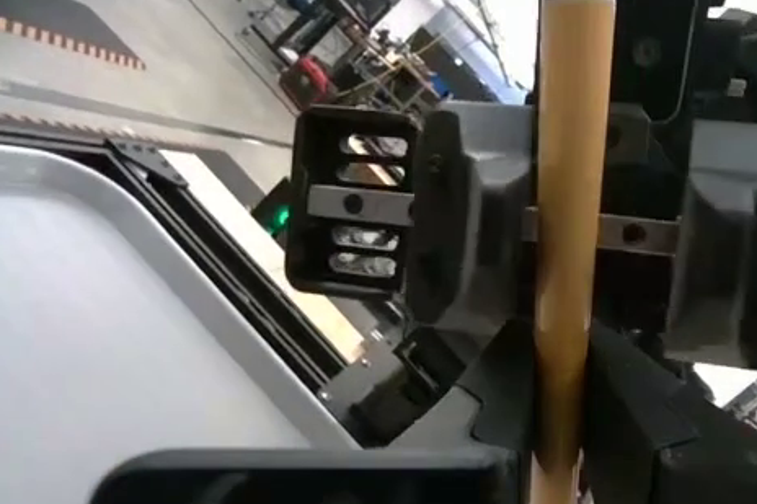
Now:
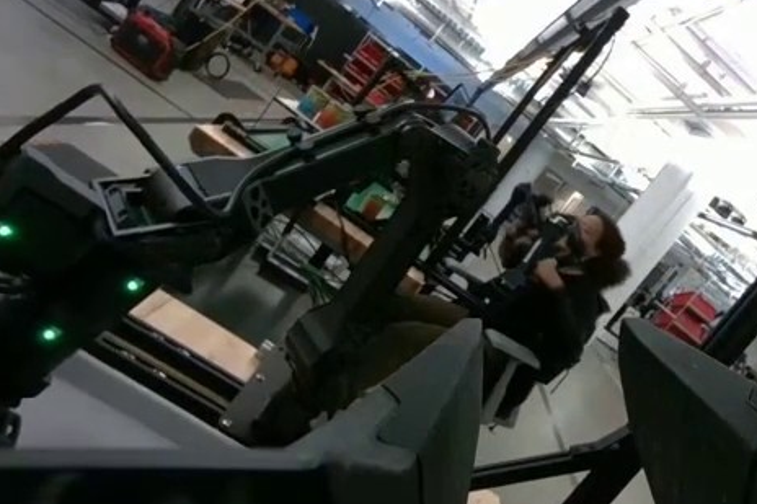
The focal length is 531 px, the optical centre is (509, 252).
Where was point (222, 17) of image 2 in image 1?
[373, 73]
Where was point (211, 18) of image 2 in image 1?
[364, 72]
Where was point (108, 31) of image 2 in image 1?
[279, 71]
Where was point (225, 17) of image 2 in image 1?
[376, 73]
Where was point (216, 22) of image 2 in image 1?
[367, 75]
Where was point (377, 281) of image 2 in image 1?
moved
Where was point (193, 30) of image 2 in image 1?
[347, 79]
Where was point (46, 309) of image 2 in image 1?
moved
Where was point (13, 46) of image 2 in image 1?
[206, 70]
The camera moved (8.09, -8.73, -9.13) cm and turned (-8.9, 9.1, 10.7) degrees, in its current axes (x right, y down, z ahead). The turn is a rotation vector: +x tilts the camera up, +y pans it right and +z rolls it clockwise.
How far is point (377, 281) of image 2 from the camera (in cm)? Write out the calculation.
In image 1: it moved, so can't triangulate
Depth by eye ≈ 55.6 cm
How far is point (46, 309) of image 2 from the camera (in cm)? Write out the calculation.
In image 1: it moved, so can't triangulate
Depth by eye ≈ 35.8 cm
